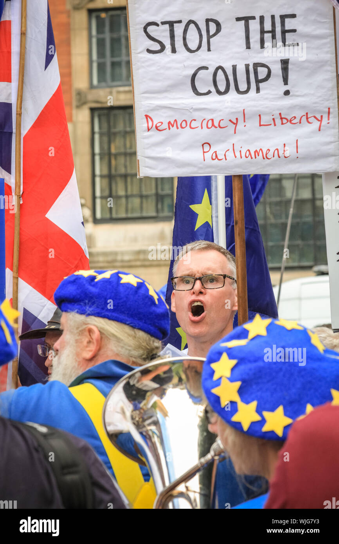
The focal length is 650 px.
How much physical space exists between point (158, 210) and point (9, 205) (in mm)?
11931

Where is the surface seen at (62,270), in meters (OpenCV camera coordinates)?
(-0.56, -0.01, 3.36)

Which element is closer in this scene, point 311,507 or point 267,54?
point 311,507

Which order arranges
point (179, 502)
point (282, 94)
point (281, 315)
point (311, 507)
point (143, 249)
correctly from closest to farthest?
point (311, 507)
point (179, 502)
point (282, 94)
point (281, 315)
point (143, 249)

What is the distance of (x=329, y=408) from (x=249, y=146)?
1.74 m

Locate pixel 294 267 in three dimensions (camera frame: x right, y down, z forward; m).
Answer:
(3.07, -0.11, 15.82)

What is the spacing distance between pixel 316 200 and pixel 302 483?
15.1m

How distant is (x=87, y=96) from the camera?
15102mm

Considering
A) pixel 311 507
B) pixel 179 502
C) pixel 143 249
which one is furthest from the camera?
pixel 143 249

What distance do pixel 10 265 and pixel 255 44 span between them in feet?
5.25

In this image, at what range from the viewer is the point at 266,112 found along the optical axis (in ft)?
9.31

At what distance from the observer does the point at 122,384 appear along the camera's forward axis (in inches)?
68.6

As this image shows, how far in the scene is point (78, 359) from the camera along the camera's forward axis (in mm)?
2203

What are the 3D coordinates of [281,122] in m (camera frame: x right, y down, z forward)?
(0.49, -0.66, 2.84)

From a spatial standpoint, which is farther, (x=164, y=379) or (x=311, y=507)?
(x=164, y=379)

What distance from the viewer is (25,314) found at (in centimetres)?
331

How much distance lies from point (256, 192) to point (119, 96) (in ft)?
36.1

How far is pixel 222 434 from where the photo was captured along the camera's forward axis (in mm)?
1578

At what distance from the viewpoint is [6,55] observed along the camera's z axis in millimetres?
3352

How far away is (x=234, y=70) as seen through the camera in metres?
2.86

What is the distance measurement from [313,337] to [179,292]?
155cm

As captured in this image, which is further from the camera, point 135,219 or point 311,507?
point 135,219
